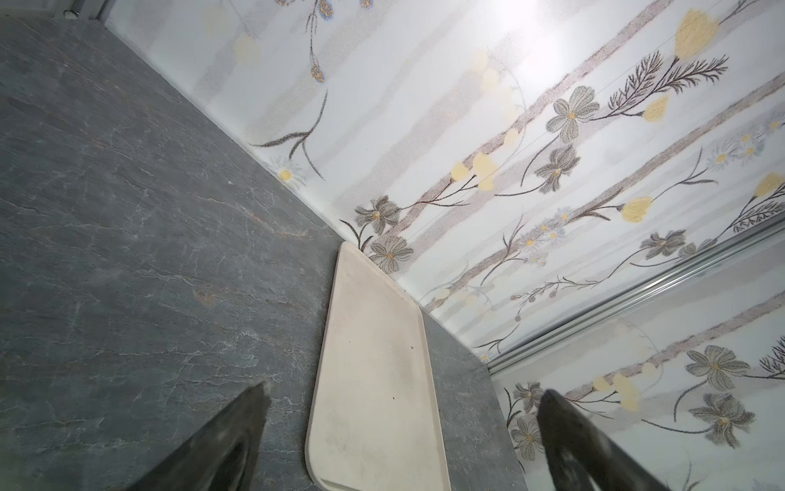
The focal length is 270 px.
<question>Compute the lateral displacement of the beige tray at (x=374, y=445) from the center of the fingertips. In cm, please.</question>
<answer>It's 3.2 cm left.</answer>
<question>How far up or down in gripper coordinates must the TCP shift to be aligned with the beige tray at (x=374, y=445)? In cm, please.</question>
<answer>Move 28.9 cm down.</answer>
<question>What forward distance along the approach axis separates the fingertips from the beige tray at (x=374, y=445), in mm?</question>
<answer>About 145 mm, forward only.</answer>
